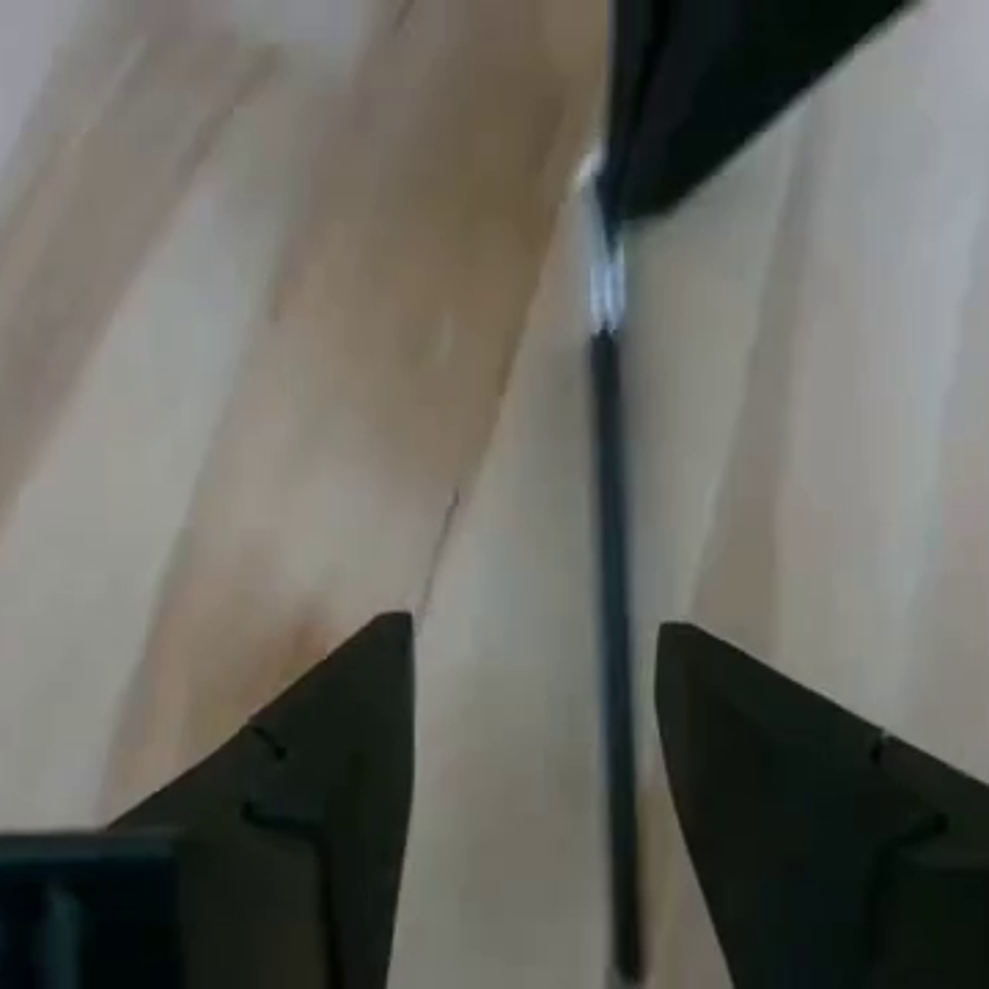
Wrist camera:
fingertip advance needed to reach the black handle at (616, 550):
4.5 cm.
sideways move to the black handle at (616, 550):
1.5 cm to the right.
